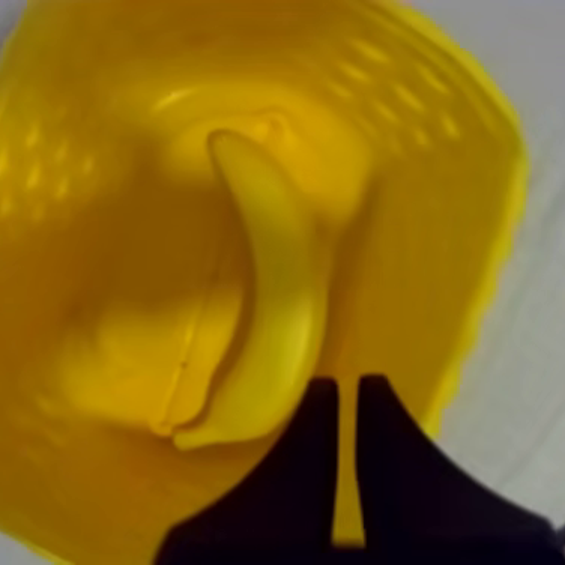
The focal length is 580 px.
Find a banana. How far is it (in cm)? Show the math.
Location: (271, 286)
Edge pixels: (241, 441), (276, 164)
Apparent size = √((276 - 241)² + (441 - 164)²) = 279 px
Actual size ≈ 14.0 cm
Depth = focal length × actual size / apparent size = 580 × 14.0 / 279 = 29.1 cm
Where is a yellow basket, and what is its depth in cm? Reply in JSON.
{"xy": [472, 164], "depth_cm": 21.3}
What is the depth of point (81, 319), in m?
0.267
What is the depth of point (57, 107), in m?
0.224
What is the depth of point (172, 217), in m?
0.283
